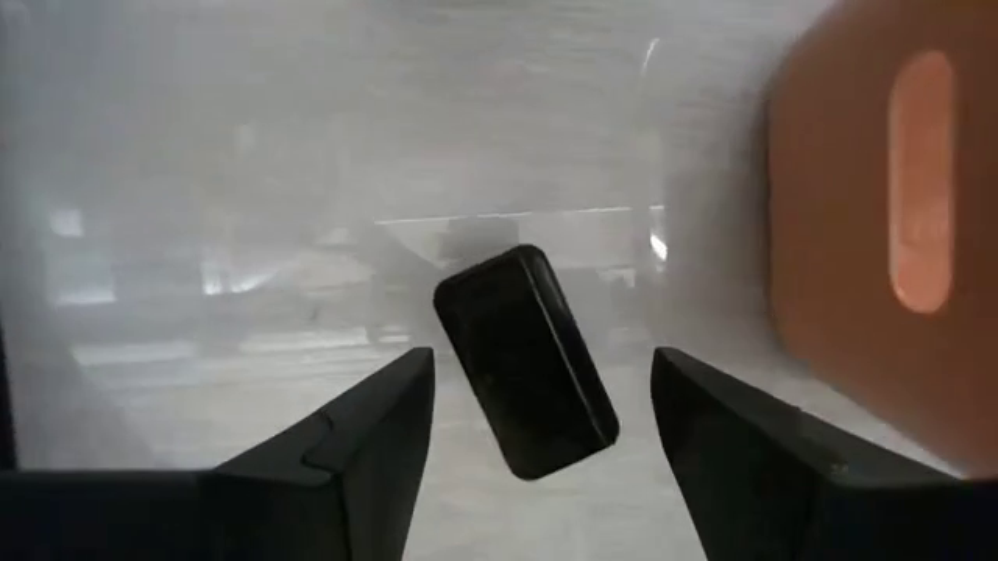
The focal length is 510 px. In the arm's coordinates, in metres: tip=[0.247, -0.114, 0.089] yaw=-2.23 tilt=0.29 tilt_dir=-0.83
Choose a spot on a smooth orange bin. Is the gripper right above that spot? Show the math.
Smooth orange bin: pixel (874, 234)
Where the gripper would land: (541, 360)
Error right in the image: about 0.094 m
Error up in the image: about 0.031 m
Image right, in the arm's axes = (cos(yaw), sin(yaw)) = (cos(-2.23), sin(-2.23)) = (-0.612, -0.790)
Image up, in the arm's axes = (-sin(yaw), cos(yaw)) = (0.790, -0.612)
Move = error right * image right + error up * image up = 0.094 * (-0.612, -0.790) + 0.031 * (0.790, -0.612) = (-0.033, -0.093) m
Goal = tip + move = (0.247, -0.114) + (-0.033, -0.093) = (0.214, -0.207) m
Length of the move = sqrt((-0.033)^2 + (-0.093)^2) = 0.099 m
Lined up (within 0.02 m)? 0.099 >= 0.02, so no
